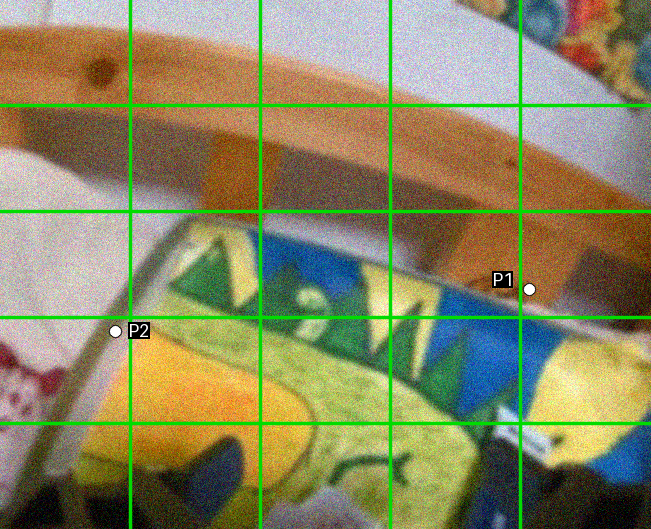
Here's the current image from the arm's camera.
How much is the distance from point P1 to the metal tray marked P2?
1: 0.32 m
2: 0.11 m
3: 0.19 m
1
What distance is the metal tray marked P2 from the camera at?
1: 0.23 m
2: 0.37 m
1
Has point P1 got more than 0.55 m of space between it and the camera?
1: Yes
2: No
2
